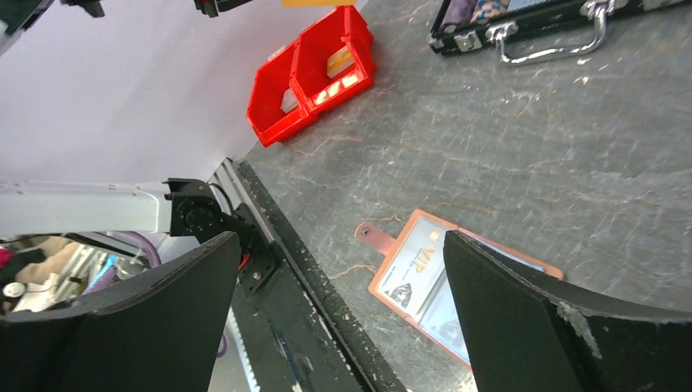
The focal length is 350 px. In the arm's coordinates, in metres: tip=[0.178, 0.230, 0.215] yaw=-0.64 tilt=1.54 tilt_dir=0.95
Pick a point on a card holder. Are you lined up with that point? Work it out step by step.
Card holder: pixel (383, 246)
Where the gripper would land if lowered straight down: (501, 342)
Error right in the picture ~ -0.099 m
Error up in the picture ~ 0.120 m
Picture right, in the arm's axes = (cos(yaw), sin(yaw)) = (cos(-0.64), sin(-0.64)) = (0.802, -0.597)
Picture up, in the arm's axes = (-sin(yaw), cos(yaw)) = (0.597, 0.802)
Move = error right * picture right + error up * picture up = -0.099 * (0.802, -0.597) + 0.120 * (0.597, 0.802) = (-0.008, 0.155) m
New position = tip + move = (0.178, 0.230) + (-0.008, 0.155) = (0.170, 0.385) m
Length of the move = sqrt((-0.008)**2 + 0.155**2) = 0.155 m
Lined up (within 0.02 m)? 0.155 >= 0.02, so no
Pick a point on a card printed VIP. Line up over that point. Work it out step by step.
Card printed VIP: pixel (418, 265)
Where the gripper would land if lowered straight down: (501, 342)
Error right in the picture ~ -0.058 m
Error up in the picture ~ 0.081 m
Picture right, in the arm's axes = (cos(yaw), sin(yaw)) = (cos(-0.64), sin(-0.64)) = (0.802, -0.597)
Picture up, in the arm's axes = (-sin(yaw), cos(yaw)) = (0.597, 0.802)
Move = error right * picture right + error up * picture up = -0.058 * (0.802, -0.597) + 0.081 * (0.597, 0.802) = (0.002, 0.100) m
New position = tip + move = (0.178, 0.230) + (0.002, 0.100) = (0.180, 0.330) m
Length of the move = sqrt(0.002**2 + 0.100**2) = 0.100 m
Lined up before the move (within 0.02 m)? 0.100 >= 0.02, so no
